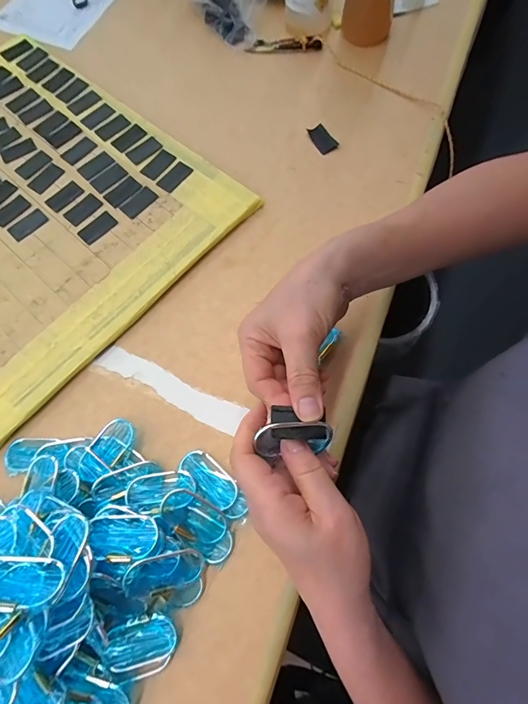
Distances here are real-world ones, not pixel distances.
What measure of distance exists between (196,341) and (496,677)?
319mm

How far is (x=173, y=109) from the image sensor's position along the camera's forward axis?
513mm

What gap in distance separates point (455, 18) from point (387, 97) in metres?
0.16

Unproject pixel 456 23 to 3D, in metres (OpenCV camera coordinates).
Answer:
(0.259, -0.443, 0.494)

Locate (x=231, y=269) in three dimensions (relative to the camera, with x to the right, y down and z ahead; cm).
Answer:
(-3.5, -8.8, 39.3)

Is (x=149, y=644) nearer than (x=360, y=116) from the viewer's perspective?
Yes

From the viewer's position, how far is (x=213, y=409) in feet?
1.13

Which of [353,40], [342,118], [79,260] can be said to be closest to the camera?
[79,260]

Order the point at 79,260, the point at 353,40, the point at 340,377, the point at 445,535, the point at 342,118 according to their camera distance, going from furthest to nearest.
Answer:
the point at 353,40 → the point at 342,118 → the point at 79,260 → the point at 340,377 → the point at 445,535

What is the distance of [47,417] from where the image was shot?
1.147 ft

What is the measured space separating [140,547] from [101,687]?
0.329 feet

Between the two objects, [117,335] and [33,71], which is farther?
[33,71]

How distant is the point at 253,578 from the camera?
0.974ft

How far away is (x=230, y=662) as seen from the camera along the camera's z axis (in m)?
0.27

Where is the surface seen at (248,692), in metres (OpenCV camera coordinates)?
(-0.011, 0.248, 0.266)

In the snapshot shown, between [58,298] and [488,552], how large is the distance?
430 millimetres

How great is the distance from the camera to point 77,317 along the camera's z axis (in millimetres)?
378

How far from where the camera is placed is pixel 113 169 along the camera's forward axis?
44.2cm

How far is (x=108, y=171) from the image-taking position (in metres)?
0.44

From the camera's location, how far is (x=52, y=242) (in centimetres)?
40.9

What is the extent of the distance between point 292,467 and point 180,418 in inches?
5.45

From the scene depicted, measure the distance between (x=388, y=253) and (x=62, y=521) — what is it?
323mm

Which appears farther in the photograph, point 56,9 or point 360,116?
point 56,9
